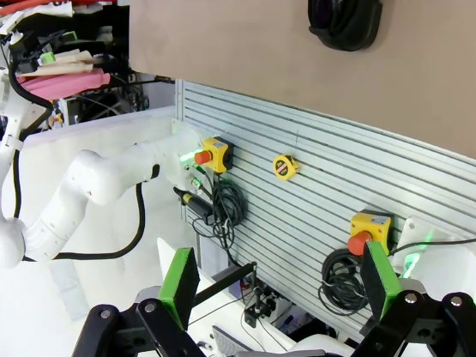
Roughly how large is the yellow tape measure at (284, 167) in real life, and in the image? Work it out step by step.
Physical size ≈ 6.1 cm
Opposite edges: (275, 158), (293, 175)
Size in the image = sqrt((293 - 275)^2 + (175 - 158)^2) = 25 px
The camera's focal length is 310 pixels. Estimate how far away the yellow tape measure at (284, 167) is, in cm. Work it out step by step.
Distance from the camera = focal length * physical size / size in the image = 310 * 6.1 / 25 = 75.6 cm
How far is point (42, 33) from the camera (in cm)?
122.5
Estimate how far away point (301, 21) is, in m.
0.47
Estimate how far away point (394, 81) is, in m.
0.40
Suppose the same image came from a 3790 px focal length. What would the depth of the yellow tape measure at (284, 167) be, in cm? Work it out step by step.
Distance from the camera = focal length * physical size / size in the image = 3790 * 6.1 / 25 = 924.8 cm
